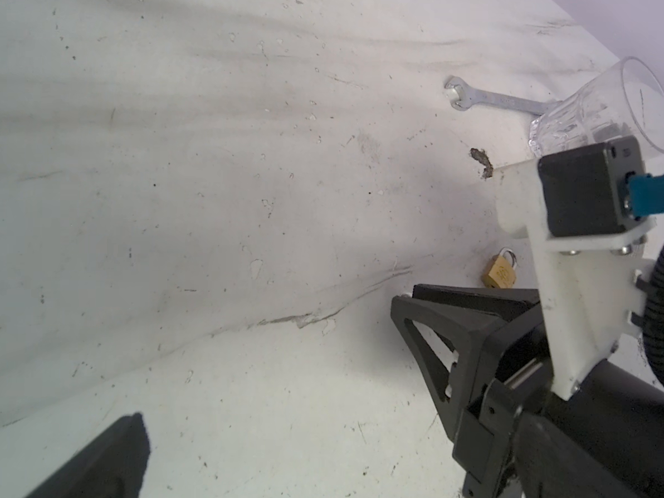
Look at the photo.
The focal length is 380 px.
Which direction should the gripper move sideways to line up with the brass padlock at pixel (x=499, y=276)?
right
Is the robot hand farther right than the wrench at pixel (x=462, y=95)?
No.
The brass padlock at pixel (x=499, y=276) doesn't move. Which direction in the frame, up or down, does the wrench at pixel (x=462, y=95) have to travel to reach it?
down
